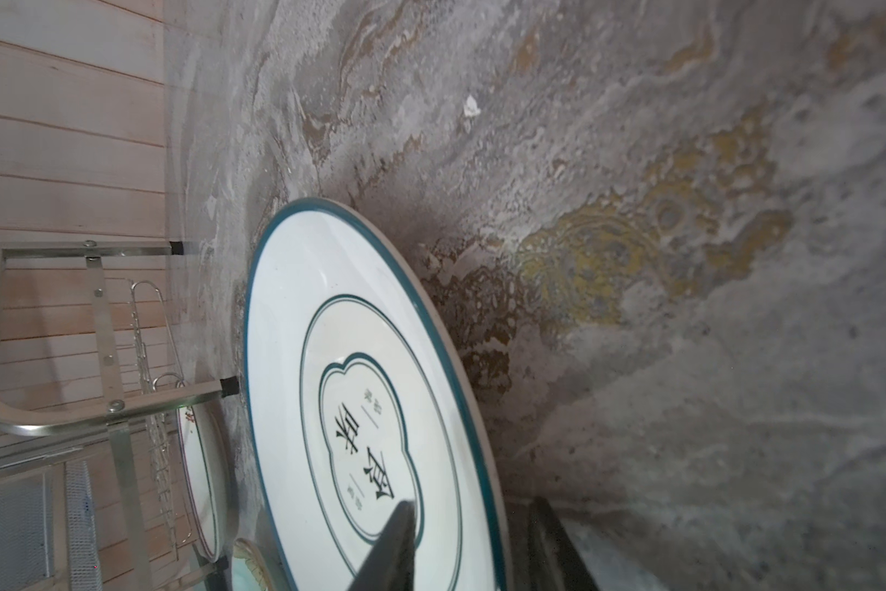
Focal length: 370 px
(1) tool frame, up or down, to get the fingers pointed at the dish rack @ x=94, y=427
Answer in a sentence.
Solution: Go down.
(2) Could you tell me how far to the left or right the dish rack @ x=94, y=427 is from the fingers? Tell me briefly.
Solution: Looks like 292 mm to the left.
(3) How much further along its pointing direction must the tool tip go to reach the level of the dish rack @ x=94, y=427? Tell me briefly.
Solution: 148 mm ahead.
